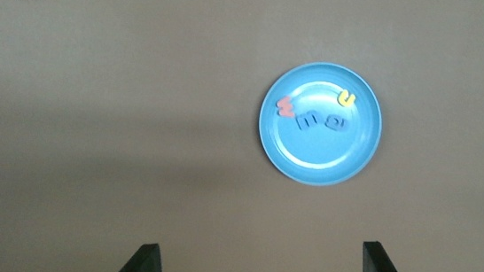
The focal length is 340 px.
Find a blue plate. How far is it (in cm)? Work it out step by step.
Pixel: (320, 123)
Edges: (259, 124), (381, 124)
Apparent size = 381 - 259 = 122 px
Actual size: about 19.7 cm
Depth = focal length * actual size / apparent size = 340 * 19.7 / 122 = 54.9 cm
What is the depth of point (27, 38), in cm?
53.8
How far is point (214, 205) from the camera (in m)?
0.577
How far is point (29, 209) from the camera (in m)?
0.562
